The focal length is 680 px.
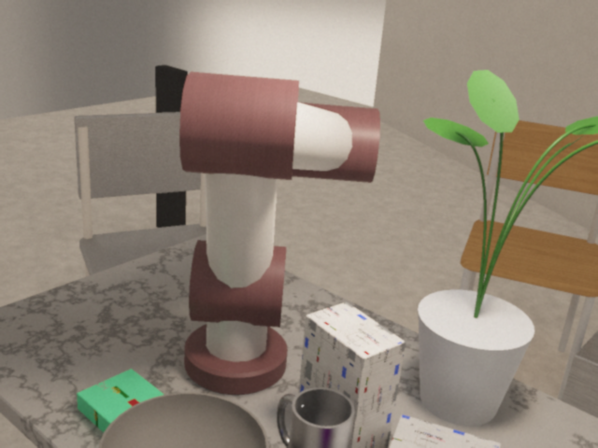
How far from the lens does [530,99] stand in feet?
13.44

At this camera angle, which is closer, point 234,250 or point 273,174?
point 273,174

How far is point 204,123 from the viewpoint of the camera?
0.70 metres

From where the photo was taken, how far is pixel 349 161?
0.97 meters

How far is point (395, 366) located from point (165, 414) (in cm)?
28.1

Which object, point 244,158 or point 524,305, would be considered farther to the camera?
point 524,305

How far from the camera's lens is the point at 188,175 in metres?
2.23

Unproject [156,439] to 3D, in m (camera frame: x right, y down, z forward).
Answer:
(-0.168, 0.253, 0.805)

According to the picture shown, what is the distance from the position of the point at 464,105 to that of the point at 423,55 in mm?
603

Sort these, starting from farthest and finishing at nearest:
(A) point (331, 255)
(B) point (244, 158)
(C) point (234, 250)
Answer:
(A) point (331, 255) > (C) point (234, 250) > (B) point (244, 158)

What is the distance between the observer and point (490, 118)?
2.472 ft

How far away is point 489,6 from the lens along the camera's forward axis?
433.9 centimetres

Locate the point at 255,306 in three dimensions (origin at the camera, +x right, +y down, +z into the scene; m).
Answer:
(-0.055, 0.105, 0.873)

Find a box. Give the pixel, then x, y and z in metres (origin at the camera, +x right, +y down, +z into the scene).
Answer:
(354, 368), at (0.061, 0.158, 0.751)

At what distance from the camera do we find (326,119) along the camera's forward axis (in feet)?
2.92

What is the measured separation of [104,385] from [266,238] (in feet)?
0.93

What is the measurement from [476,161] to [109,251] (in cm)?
311.7

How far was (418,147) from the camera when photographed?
5039 mm
